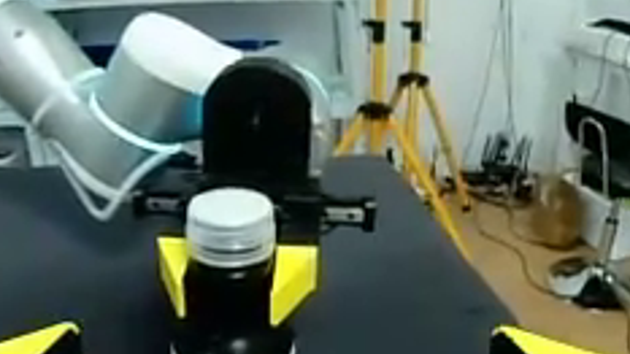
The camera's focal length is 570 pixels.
the cap_width:
1.5 inches
the cap distance to camera:
9.4 inches
